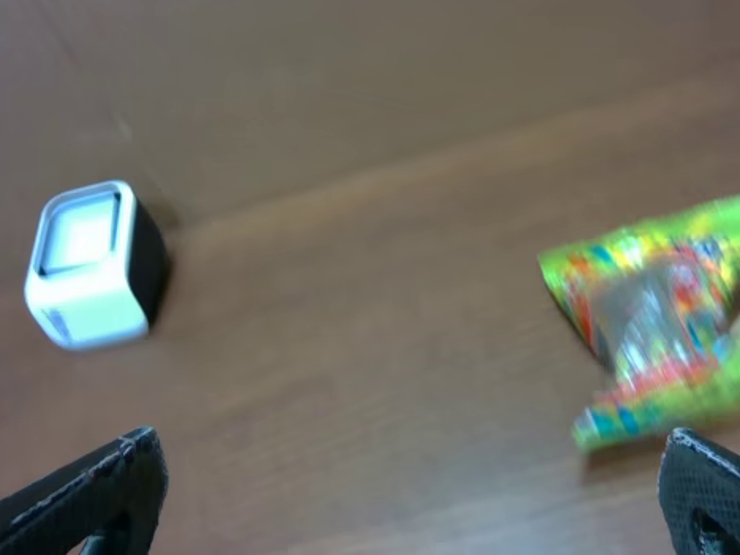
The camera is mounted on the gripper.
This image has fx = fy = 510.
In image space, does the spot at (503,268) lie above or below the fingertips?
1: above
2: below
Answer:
1: above
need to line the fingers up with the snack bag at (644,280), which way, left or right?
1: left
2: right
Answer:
2: right
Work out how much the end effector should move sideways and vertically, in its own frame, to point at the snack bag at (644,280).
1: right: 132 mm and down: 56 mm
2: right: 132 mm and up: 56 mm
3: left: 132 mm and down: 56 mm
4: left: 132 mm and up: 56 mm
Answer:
1: right: 132 mm and down: 56 mm
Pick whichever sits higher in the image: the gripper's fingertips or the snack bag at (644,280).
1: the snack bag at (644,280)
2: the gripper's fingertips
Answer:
1: the snack bag at (644,280)
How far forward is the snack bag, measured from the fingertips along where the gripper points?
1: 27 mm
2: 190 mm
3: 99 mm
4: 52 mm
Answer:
2: 190 mm
